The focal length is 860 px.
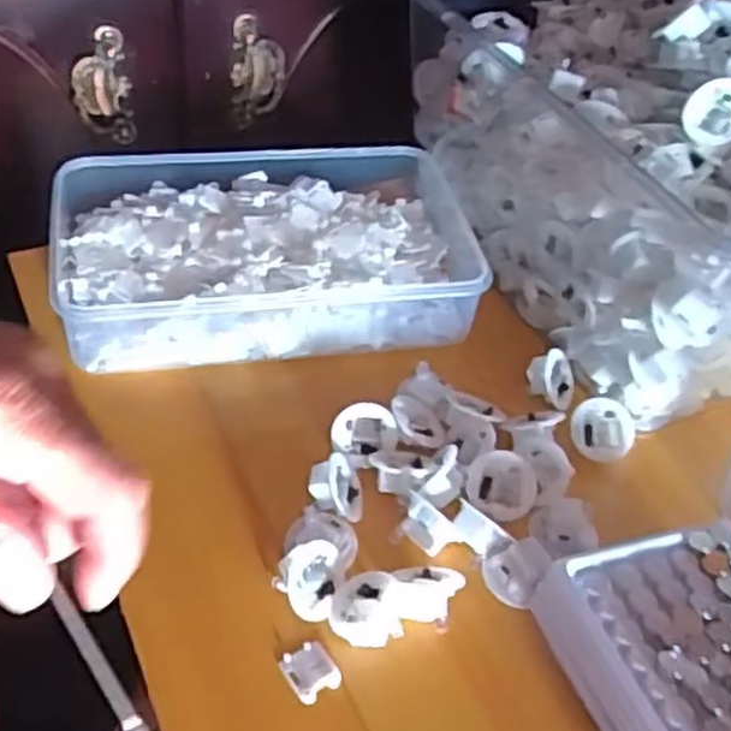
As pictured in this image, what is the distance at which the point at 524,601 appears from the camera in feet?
1.26

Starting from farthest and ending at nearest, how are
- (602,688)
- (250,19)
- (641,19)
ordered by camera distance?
(250,19) > (641,19) > (602,688)

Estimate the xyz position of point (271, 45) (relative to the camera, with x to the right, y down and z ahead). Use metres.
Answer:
(-0.070, -0.237, 0.637)

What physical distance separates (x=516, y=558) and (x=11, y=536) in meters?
0.23

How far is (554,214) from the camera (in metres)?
0.45

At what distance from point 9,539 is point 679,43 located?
0.43m

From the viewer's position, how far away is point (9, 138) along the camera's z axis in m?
0.63

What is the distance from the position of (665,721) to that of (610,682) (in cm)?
2.4

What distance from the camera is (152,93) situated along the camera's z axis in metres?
0.65

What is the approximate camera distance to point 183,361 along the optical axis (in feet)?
1.54

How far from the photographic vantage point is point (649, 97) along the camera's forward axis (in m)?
0.48

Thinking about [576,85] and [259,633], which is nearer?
[259,633]

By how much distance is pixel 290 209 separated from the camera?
526mm

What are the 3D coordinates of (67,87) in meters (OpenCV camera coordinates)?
(-0.211, -0.197, 0.605)

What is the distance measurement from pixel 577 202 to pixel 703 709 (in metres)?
0.24

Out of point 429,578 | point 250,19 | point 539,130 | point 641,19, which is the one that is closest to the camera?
point 429,578

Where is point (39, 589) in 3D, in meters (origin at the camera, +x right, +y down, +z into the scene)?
(-0.102, 0.070, 0.266)

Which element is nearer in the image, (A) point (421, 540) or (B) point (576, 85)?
(A) point (421, 540)

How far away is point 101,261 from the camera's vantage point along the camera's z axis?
494mm

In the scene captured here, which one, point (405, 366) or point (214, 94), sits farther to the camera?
point (214, 94)

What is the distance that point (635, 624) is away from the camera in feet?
1.15

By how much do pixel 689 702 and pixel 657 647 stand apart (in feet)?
0.08
